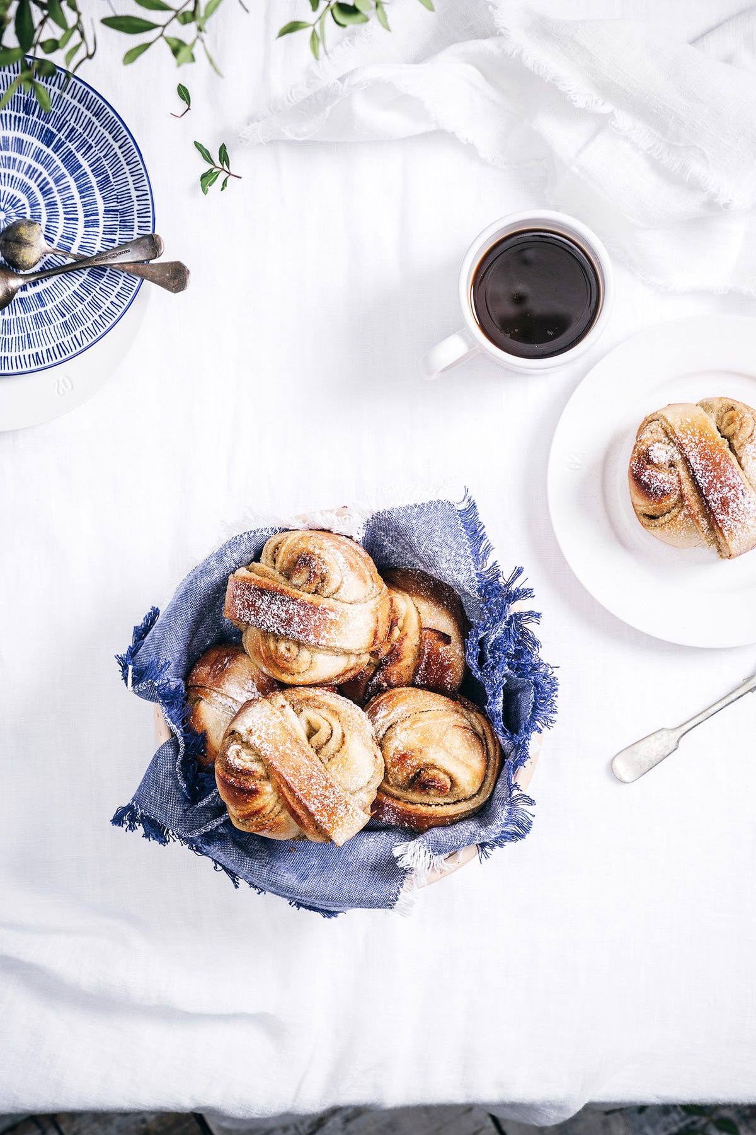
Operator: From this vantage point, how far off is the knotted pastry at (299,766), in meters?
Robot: 0.647 m.
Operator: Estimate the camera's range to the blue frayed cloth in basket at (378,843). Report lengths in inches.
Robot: Maybe 27.4 in.
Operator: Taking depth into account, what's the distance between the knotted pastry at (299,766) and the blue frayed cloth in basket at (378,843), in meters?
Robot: About 0.082 m apart.
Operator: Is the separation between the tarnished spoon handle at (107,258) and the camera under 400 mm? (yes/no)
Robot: No.
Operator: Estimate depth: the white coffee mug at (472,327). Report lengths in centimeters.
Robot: 73.6 cm, roughly.
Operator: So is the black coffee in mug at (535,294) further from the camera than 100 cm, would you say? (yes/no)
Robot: No.
